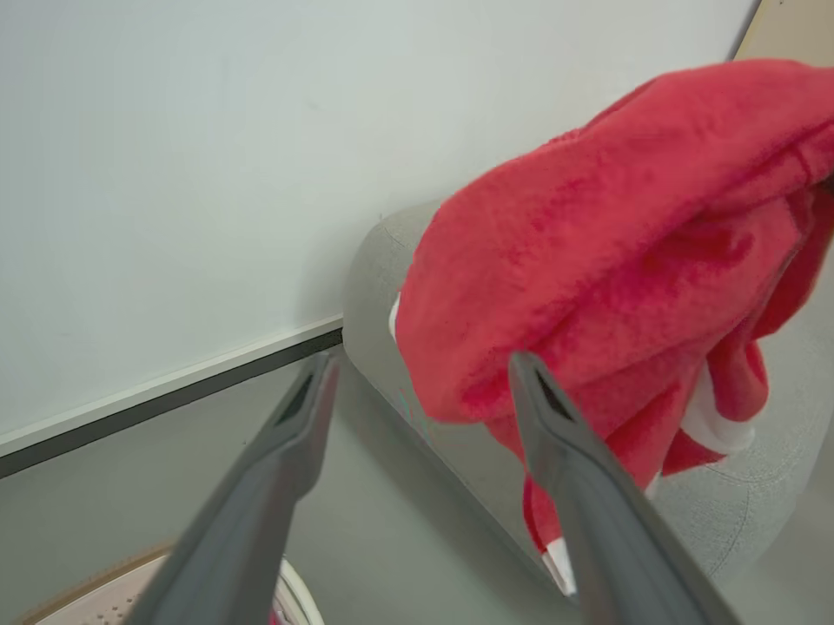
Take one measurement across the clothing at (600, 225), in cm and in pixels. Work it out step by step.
Physical span ~ 12.5 cm
Edges: (485, 174), (794, 311)
Span in the image = sqrt((794 - 485)**2 + (311 - 174)**2) = 338 px
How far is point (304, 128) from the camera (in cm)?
56.9
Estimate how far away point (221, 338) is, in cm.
67.8
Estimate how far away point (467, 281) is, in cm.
15.3
